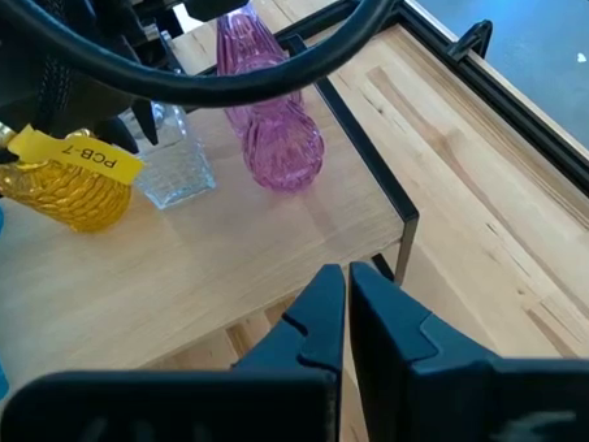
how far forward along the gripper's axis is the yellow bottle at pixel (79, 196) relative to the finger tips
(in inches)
7.5

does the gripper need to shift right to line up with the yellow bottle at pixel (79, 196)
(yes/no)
No.

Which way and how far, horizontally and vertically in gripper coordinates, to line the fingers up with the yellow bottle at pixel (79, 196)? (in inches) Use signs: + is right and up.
(-6.8, -1.7)

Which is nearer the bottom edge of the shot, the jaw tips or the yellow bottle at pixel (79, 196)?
The jaw tips.

